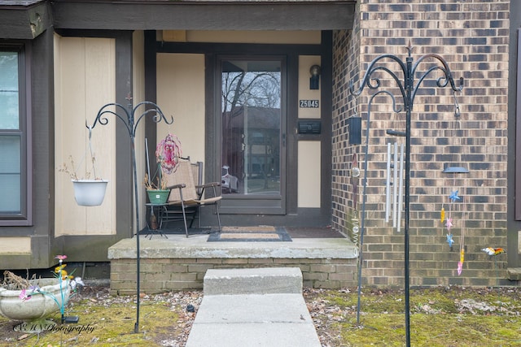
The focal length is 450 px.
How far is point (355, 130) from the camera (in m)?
3.863
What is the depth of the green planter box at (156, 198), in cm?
470.3
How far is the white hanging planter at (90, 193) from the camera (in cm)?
361.3
